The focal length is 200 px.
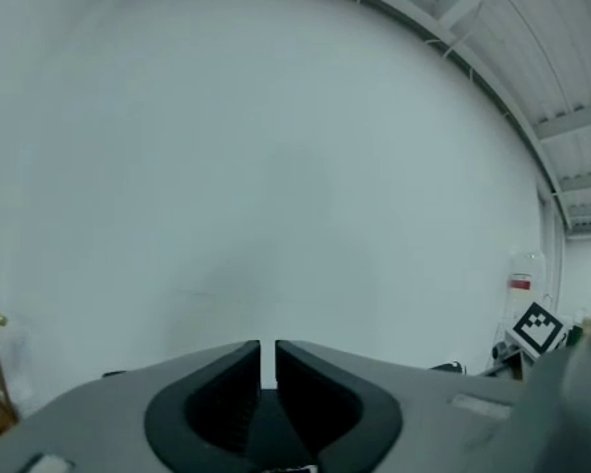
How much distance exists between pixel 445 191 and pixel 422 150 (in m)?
0.227

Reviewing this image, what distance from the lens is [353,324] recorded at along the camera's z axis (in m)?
0.658

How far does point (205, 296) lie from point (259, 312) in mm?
166

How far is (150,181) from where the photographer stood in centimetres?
49.1

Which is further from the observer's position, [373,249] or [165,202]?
[373,249]

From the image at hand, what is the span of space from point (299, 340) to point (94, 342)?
653 mm

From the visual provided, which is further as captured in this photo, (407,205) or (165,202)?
(407,205)

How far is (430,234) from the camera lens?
81.2 cm

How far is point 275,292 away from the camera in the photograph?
58.1cm

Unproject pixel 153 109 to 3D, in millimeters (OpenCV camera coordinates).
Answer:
(-448, -426, 503)

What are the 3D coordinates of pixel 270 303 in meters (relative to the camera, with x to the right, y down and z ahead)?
(-0.073, 0.200, 0.573)

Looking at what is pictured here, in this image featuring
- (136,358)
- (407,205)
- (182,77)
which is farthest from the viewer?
(407,205)

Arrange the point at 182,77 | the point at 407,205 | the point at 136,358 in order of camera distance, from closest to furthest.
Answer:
the point at 136,358, the point at 182,77, the point at 407,205

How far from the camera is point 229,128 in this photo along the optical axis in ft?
1.895

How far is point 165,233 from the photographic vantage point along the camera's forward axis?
1.625 feet

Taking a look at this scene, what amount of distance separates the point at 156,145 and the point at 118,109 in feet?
0.732

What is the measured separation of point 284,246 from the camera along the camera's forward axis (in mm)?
602

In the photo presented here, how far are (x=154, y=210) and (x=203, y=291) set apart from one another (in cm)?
27.5

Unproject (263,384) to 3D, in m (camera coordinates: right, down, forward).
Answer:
(-0.092, 0.471, 0.538)

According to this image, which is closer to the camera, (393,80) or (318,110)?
(318,110)

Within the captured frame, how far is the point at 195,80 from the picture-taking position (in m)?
0.555

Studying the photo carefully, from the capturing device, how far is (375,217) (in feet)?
2.353

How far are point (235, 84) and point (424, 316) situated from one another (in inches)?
46.45
